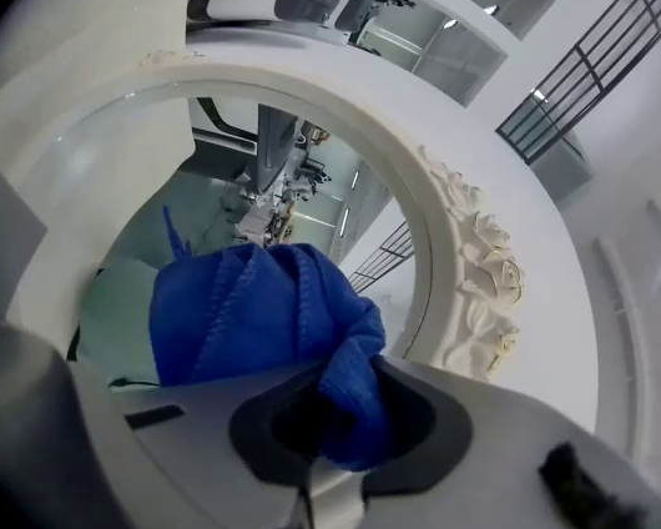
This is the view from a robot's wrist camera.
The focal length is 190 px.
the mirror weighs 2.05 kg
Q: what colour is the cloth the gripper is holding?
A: deep blue
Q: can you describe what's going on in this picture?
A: a gripper is holding a bunched-up blue cloth in front of a round mirror with a pale flower-decorated frame, and a cluttered room shows in the reflection.
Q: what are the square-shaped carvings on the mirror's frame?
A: the carvings on the frame aren't squares, they're shaped like roses.
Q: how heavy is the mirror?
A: 2.05 kg
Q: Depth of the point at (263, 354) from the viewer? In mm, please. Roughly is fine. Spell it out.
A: Ninety millimetres.
